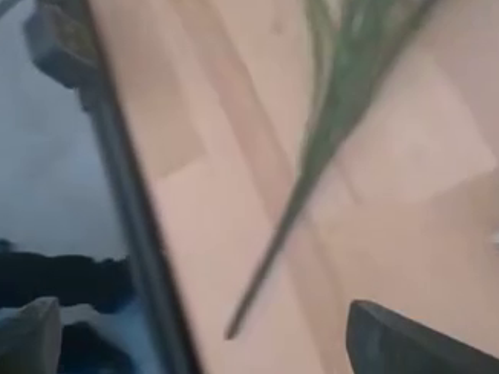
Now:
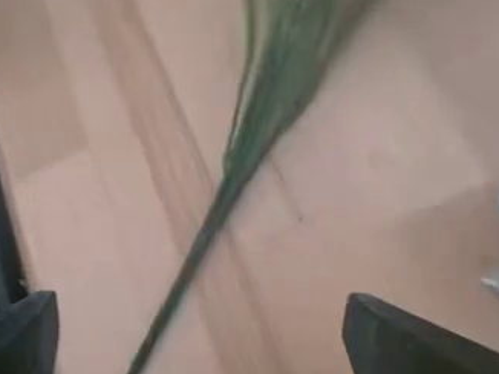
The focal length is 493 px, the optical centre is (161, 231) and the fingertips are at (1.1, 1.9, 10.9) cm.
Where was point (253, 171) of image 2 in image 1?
[322, 168]
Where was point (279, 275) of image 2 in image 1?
[342, 241]
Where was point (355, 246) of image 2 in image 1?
[398, 218]
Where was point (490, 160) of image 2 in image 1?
[498, 149]
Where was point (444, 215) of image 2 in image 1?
[466, 192]
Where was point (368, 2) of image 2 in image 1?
[408, 31]
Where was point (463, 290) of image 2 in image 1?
[474, 246]
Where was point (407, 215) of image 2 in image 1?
[438, 193]
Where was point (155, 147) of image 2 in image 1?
[252, 154]
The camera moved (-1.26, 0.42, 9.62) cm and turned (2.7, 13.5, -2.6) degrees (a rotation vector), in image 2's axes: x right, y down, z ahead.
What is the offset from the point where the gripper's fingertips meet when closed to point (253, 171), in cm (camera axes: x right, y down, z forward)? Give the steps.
Same point in image 1: (322, 168)
Lens distortion: small
Corrected for the turn = (322, 168) rotated by (-2.7, -13.5, 2.6) degrees = (202, 198)
Parallax in x = 202 - 253 = -51 px
Pixels from centre = 202 - 161 = 41 px
Depth = (focal length * move right - pixels from centre * move ahead) / parallax = (493 * (-1.26) - 41 * 9.62) / (-51) = (-621.18 - 394.42) / (-51) = -1015.6 / (-51) = 19.9 cm
Right of the camera = (x - centre x) * depth / focal length = (253 - 161) * 19.9 / 493 = 3.7 cm
Down from the camera = (y - centre y) * depth / focal length = (171 - 231) * 19.9 / 493 = -2.4 cm
From the fingertips = (right, down, depth) - fingertips = (3.7, -2.4, 19.9) - (1.1, 1.9, 10.9) = (2.6, -4.3, 9.0) cm
Between the fingers? no
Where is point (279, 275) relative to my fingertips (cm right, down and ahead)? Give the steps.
Same point in image 1: (342, 241)
Lens distortion: small
Corrected for the turn = (342, 241) rotated by (-2.7, -13.5, 2.6) degrees = (218, 268)
Parallax in x = 218 - 279 = -61 px
Pixels from centre = 218 - 161 = 57 px
Depth = (focal length * move right - pixels from centre * move ahead) / parallax = (493 * (-1.26) - 57 * 9.62) / (-61) = (-621.18 - 548.34) / (-61) = -1169.52 / (-61) = 19.2 cm
Right of the camera = (x - centre x) * depth / focal length = (279 - 161) * 19.2 / 493 = 4.6 cm
Down from the camera = (y - centre y) * depth / focal length = (275 - 231) * 19.2 / 493 = 1.7 cm
From the fingertips = (right, down, depth) - fingertips = (4.6, 1.7, 19.2) - (1.1, 1.9, 10.9) = (3.5, -0.2, 8.3) cm
Between the fingers? no
